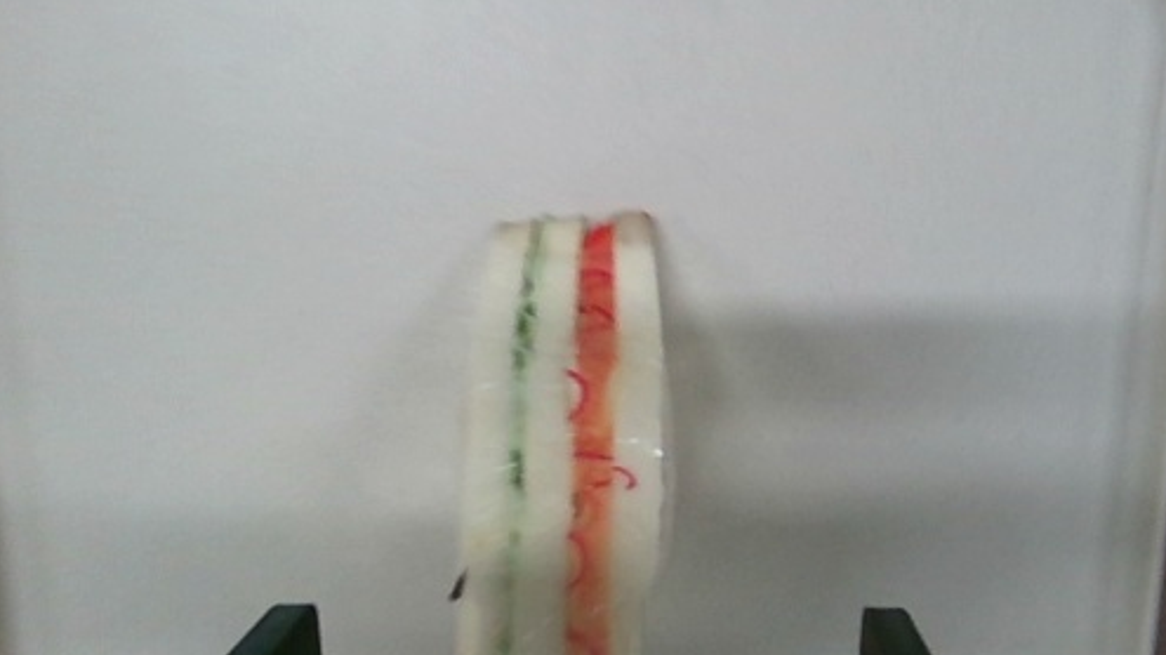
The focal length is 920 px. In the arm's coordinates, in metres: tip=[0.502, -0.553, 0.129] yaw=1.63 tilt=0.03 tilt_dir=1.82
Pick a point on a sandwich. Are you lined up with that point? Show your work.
Sandwich: at (566, 500)
Where the gripper would land: (607, 512)
Error right in the image ≈ -0.010 m
Error up in the image ≈ 0.003 m
Image right, in the arm's axes = (cos(yaw), sin(yaw)) = (cos(1.63), sin(1.63)) = (-0.059, 0.998)
Image up, in the arm's axes = (-sin(yaw), cos(yaw)) = (-0.998, -0.059)
Move = error right × image right + error up × image up = -0.010 × (-0.059, 0.998) + 0.003 × (-0.998, -0.059) = (-0.002, -0.010) m
New position = tip + move = (0.502, -0.553) + (-0.002, -0.010) = (0.500, -0.563) m
Length of the move = √((-0.002)² + (-0.010)²) = 0.010 m
Lined up (within 0.02 m)? 0.010 < 0.02, so yes
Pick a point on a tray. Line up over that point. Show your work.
Tray: at (189, 177)
Where the gripper would land: (607, 512)
Error right in the image ≈ -0.124 m
Error up in the image ≈ 0.081 m
Image right, in the arm's axes = (cos(yaw), sin(yaw)) = (cos(1.63), sin(1.63)) = (-0.059, 0.998)
Image up, in the arm's axes = (-sin(yaw), cos(yaw)) = (-0.998, -0.059)
Move = error right × image right + error up × image up = -0.124 × (-0.059, 0.998) + 0.081 × (-0.998, -0.059) = (-0.074, -0.129) m
New position = tip + move = (0.502, -0.553) + (-0.074, -0.129) = (0.428, -0.682) m
Length of the move = √((-0.074)² + (-0.129)²) = 0.149 m
Lined up already (within 0.02 m)? 0.149 ≥ 0.02, so no
